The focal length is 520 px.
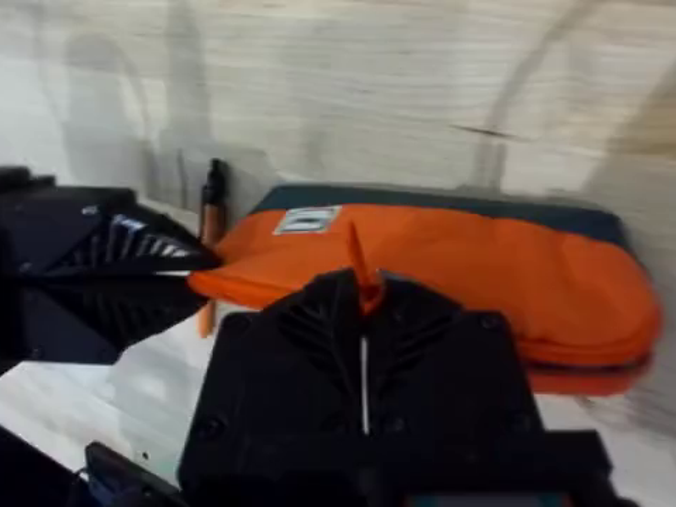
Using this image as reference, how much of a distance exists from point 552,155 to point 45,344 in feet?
0.88

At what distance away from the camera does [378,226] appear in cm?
24.4

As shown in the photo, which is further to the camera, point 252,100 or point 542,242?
point 252,100

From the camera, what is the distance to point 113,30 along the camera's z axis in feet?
1.21

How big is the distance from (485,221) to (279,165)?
0.485 ft

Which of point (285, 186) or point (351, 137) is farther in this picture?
point (285, 186)

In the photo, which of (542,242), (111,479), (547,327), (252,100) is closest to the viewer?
(547,327)

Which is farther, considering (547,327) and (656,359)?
(656,359)

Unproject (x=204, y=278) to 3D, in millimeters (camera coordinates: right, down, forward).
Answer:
(-66, 12, 260)

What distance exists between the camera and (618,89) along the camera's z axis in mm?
223

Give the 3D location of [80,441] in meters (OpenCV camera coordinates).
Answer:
(-0.277, 0.203, 0.571)

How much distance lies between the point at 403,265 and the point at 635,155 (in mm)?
118

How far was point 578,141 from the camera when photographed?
0.781 ft

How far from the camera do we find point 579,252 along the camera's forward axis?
0.22 meters

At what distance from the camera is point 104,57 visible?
1.246ft

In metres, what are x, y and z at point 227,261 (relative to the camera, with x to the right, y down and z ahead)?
(-0.058, 0.004, 0.274)

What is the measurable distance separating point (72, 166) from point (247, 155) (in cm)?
18.9

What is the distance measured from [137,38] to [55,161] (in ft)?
0.49

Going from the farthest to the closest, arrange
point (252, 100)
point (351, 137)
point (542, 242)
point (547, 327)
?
point (252, 100) → point (351, 137) → point (542, 242) → point (547, 327)

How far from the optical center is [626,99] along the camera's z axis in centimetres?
22.3

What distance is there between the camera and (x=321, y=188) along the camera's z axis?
1.016 feet

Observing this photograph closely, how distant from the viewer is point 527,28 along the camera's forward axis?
23.5 centimetres

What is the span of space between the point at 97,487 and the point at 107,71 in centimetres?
42.1
